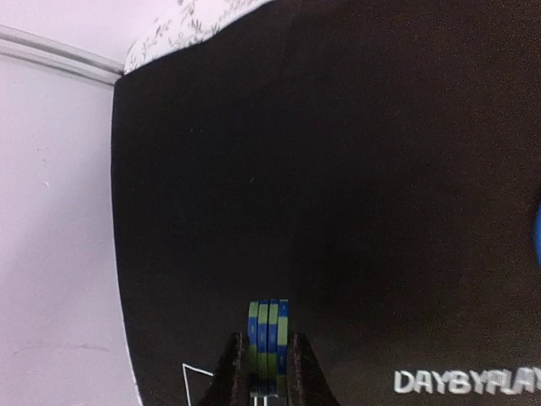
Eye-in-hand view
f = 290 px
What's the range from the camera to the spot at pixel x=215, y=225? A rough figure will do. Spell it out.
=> Eighteen centimetres
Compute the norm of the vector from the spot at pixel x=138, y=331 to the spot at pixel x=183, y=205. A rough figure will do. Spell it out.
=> Fourteen centimetres
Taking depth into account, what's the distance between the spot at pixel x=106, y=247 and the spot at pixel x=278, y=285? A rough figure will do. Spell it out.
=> Twenty-seven centimetres
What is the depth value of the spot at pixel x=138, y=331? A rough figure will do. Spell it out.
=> Twenty-three centimetres
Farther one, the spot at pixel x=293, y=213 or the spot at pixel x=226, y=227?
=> The spot at pixel x=226, y=227
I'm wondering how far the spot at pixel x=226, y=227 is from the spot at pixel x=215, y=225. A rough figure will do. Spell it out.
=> One centimetre
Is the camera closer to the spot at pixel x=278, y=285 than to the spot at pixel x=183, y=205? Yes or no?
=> Yes
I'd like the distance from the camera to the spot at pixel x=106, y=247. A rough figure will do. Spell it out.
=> Thirty-two centimetres
